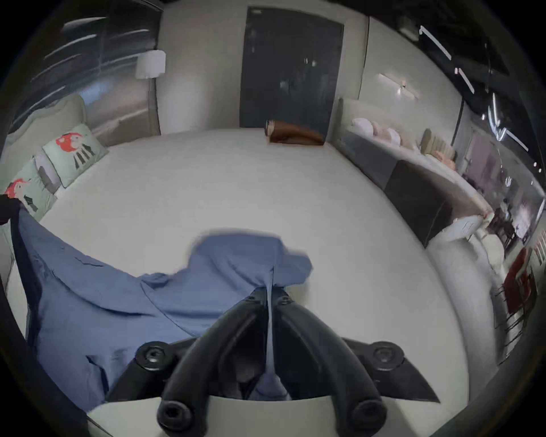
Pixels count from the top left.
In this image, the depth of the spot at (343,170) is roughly fifty-five centimetres.
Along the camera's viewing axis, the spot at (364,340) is sixteen centimetres out.
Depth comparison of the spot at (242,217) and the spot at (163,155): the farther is the spot at (163,155).
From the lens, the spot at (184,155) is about fifty-four centimetres away.
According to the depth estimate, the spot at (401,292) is twenty-one centimetres from the camera.
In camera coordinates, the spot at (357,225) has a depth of thirty-three centimetres.
